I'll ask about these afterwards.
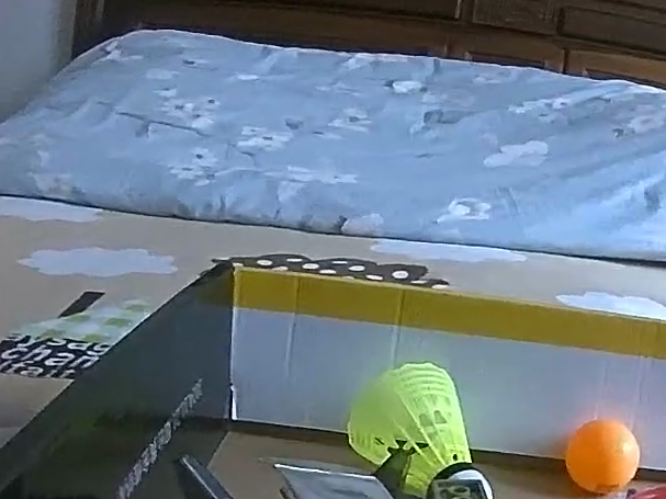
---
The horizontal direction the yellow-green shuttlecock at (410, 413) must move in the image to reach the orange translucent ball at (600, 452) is right.
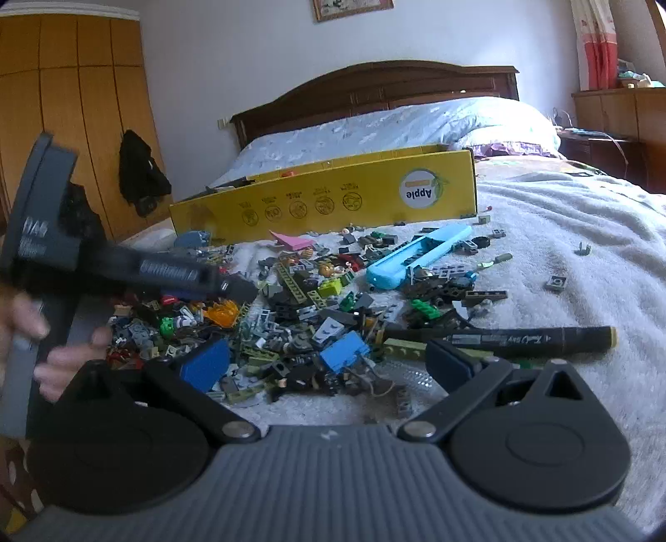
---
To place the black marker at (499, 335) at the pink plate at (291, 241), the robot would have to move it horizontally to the left in the image.
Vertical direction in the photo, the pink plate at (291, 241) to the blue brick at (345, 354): down.
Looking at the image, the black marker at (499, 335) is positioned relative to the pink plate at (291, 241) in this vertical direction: down.
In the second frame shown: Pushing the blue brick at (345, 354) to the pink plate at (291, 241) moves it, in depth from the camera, farther
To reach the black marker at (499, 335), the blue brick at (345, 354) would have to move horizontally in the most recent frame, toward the right.
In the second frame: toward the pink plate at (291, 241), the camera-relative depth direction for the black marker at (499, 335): farther
